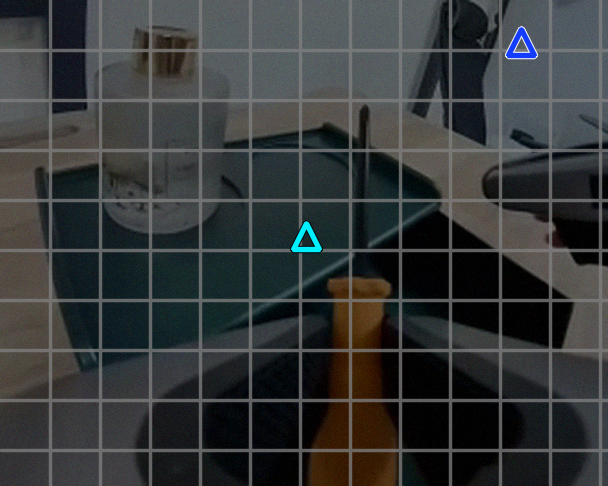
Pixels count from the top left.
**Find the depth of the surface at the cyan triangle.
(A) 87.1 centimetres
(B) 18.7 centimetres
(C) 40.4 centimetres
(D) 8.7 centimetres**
(B) 18.7 centimetres

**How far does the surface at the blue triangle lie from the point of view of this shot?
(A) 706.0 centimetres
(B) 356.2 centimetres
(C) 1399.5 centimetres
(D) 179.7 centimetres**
(D) 179.7 centimetres

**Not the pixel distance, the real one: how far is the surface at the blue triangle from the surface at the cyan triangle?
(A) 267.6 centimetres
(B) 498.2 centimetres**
(A) 267.6 centimetres

